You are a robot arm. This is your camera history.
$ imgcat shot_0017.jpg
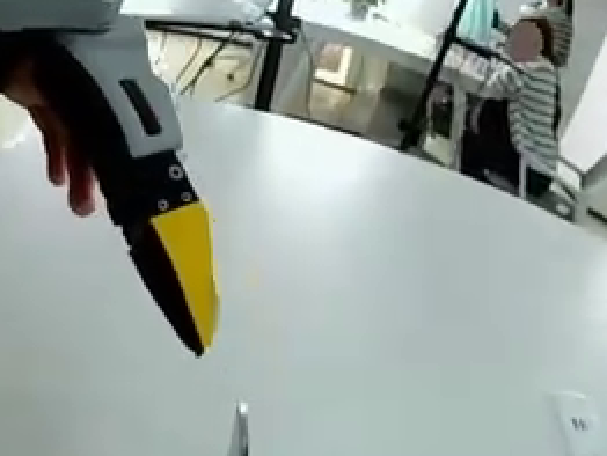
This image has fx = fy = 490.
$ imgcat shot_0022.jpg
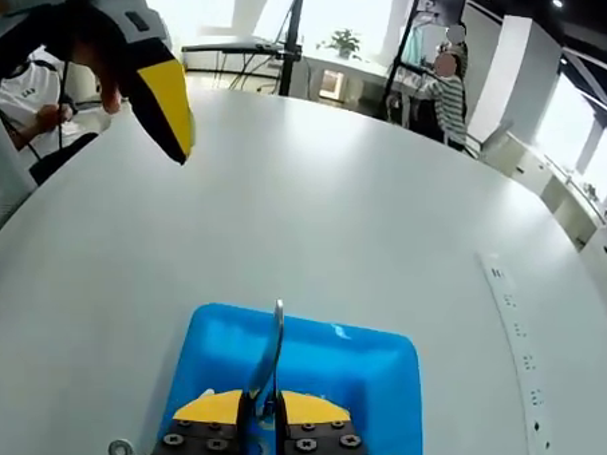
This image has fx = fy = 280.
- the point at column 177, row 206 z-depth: 25.9 cm
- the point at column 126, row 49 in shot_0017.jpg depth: 17.0 cm
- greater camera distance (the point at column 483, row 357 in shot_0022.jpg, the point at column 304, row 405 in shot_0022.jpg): the point at column 483, row 357 in shot_0022.jpg
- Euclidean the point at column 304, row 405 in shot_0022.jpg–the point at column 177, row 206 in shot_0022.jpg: 23.0 cm
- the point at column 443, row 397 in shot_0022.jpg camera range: 16.9 cm
